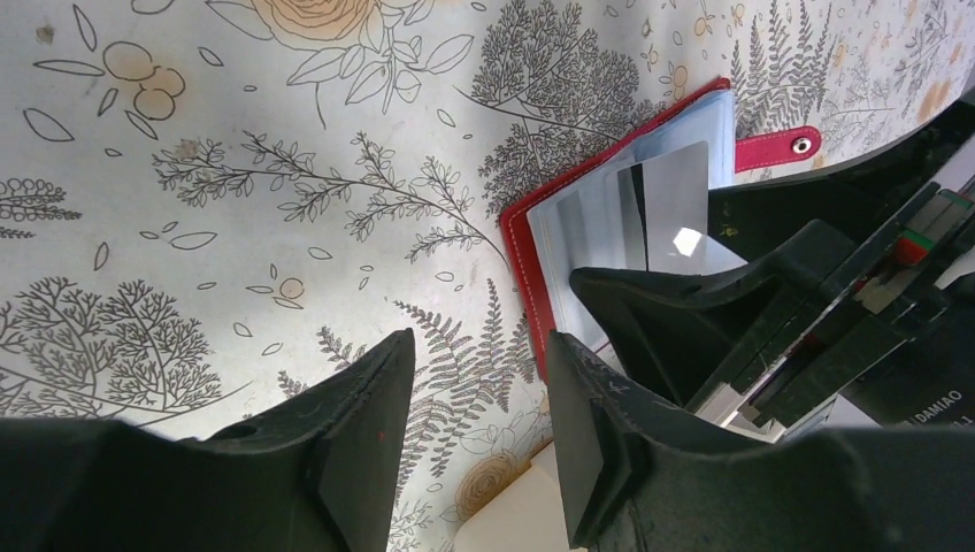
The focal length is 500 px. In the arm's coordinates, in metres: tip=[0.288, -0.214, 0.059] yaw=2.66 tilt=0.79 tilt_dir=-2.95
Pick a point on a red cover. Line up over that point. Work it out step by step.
Red cover: at (766, 150)
Spot straight below the gripper: (403, 289)
Offset right in the picture ≈ 0.246 m
Offset up in the picture ≈ 0.030 m
Picture right, in the arm's axes = (cos(yaw), sin(yaw)) = (cos(2.66), sin(2.66)) = (-0.886, 0.463)
Picture up, in the arm's axes = (-sin(yaw), cos(yaw)) = (-0.463, -0.886)
Move = offset right × picture right + offset up × picture up = 0.246 × (-0.886, 0.463) + 0.030 × (-0.463, -0.886) = (-0.232, 0.087) m
New position = tip + move = (0.288, -0.214) + (-0.232, 0.087) = (0.056, -0.127) m
Distance to move = √((-0.232)² + 0.087²) = 0.248 m
Lined up to begin with (within 0.02 m)? 0.248 ≥ 0.02, so no
